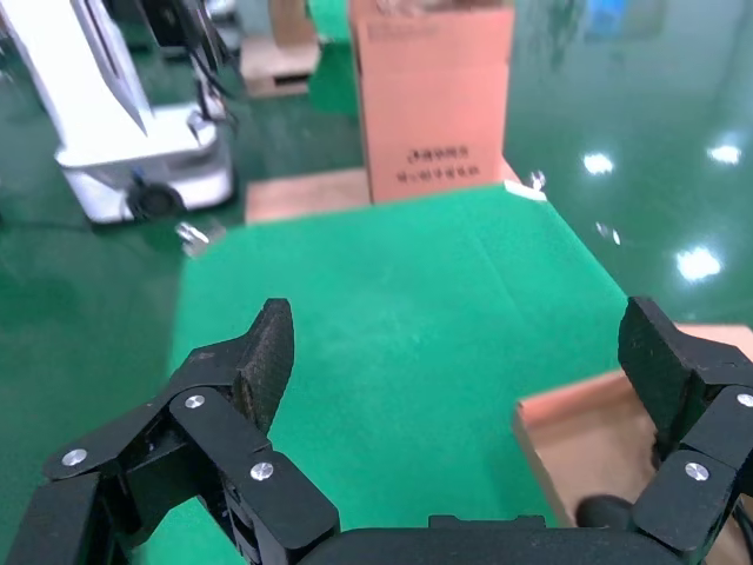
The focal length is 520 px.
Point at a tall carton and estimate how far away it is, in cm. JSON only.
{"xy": [432, 95], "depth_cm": 134.5}
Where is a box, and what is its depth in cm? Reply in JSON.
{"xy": [582, 429], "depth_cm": 53.8}
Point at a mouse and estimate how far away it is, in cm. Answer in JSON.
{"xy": [606, 511], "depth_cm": 44.6}
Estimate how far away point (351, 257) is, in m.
0.759
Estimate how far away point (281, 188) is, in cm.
212.7
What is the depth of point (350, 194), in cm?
206.2
